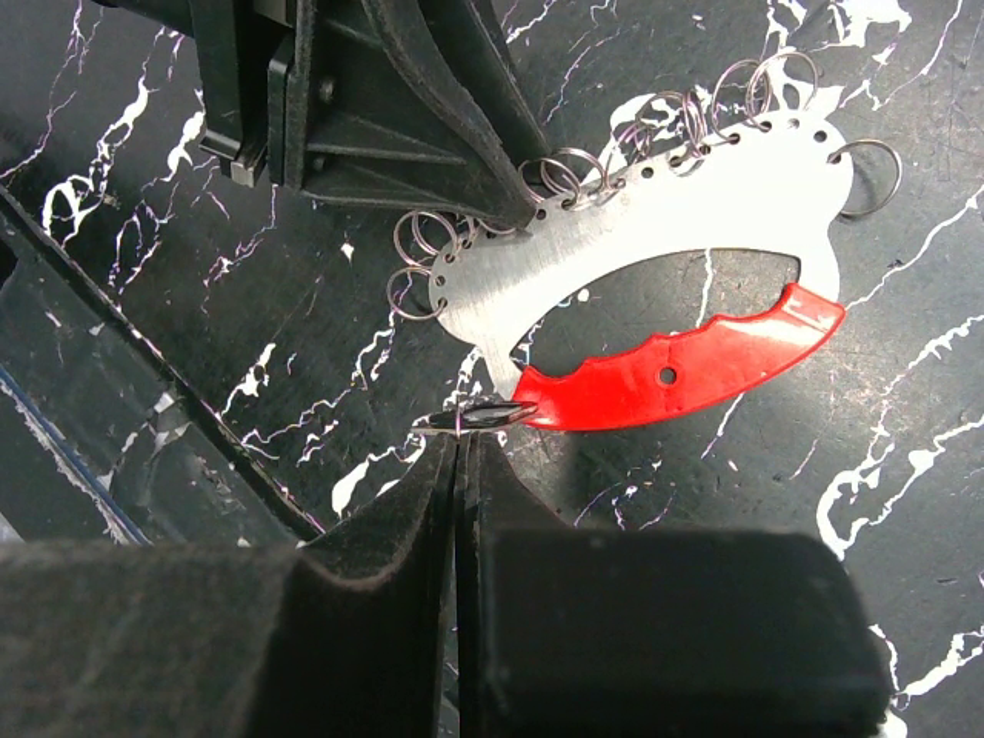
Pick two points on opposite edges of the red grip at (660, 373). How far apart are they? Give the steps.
Actual size: about 10.8 cm
Endpoints: (535, 413), (842, 315)
Size in the image = sqrt((842 - 535)^2 + (413 - 315)^2) = 322 px
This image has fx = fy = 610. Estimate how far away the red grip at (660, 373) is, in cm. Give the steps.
Distance from the camera = focal length * actual size / size in the image = 610 * 10.8 / 322 = 20.5 cm
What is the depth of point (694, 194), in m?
0.208
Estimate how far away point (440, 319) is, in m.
0.235
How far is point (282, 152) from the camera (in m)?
0.175
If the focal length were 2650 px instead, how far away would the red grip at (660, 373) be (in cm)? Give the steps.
Distance from the camera = focal length * actual size / size in the image = 2650 * 10.8 / 322 = 88.9 cm
